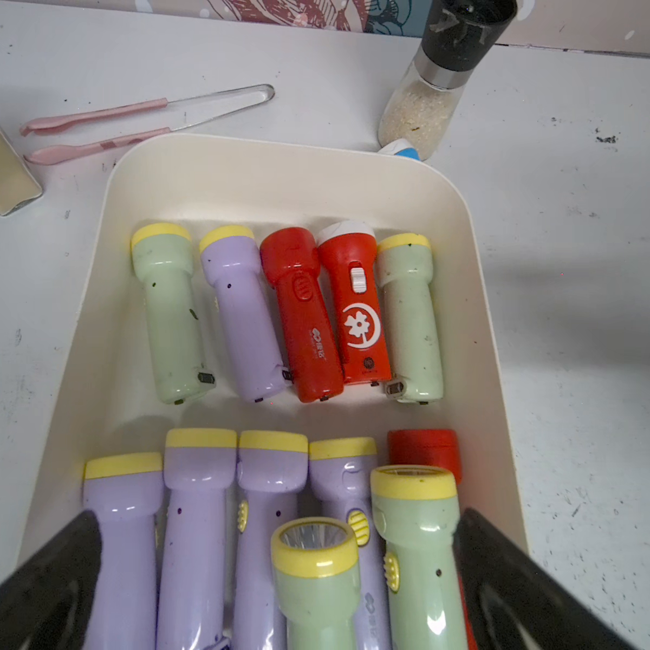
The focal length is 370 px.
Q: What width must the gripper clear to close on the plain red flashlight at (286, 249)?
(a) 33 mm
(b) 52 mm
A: a
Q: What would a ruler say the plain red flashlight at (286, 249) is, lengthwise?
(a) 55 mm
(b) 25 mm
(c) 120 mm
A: c
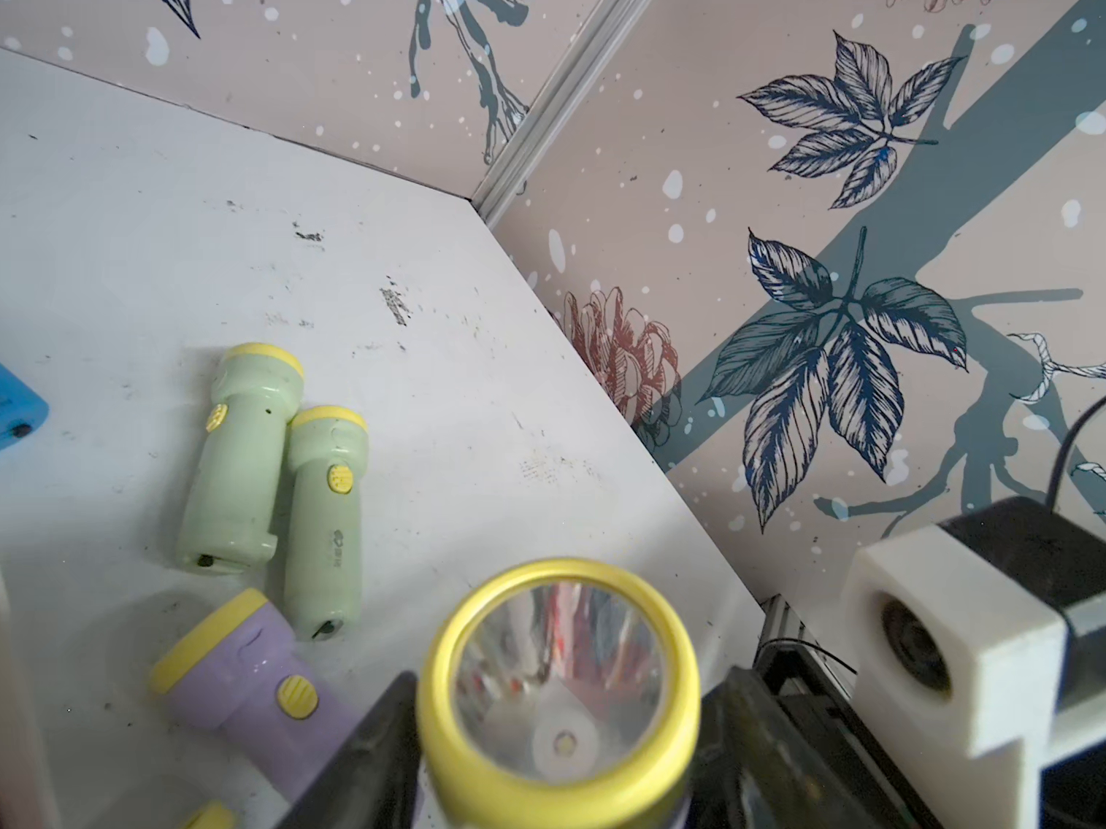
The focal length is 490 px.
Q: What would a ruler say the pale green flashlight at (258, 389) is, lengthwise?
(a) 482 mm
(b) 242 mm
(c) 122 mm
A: c
